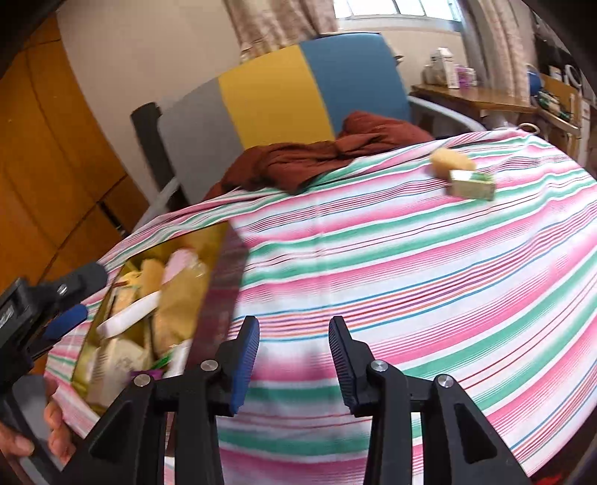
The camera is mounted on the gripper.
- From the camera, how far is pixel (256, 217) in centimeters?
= 37
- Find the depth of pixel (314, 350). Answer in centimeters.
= 18
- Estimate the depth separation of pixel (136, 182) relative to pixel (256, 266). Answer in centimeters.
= 93
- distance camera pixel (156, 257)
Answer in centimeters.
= 35
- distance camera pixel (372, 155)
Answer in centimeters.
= 37
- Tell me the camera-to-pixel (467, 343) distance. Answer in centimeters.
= 14
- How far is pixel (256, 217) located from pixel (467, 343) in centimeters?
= 34
